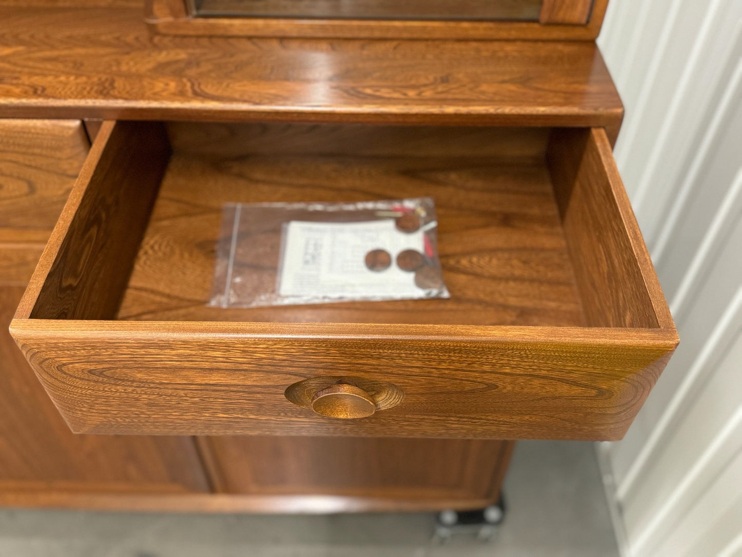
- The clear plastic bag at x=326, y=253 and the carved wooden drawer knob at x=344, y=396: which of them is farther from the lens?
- the clear plastic bag
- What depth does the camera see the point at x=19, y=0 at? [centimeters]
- about 74.9 cm
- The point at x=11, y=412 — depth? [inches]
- about 34.2 in
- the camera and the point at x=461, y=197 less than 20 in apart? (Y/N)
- N
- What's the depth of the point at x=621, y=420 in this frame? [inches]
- about 24.2 in
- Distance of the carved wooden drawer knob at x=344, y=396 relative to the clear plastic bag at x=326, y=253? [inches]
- about 7.1 in
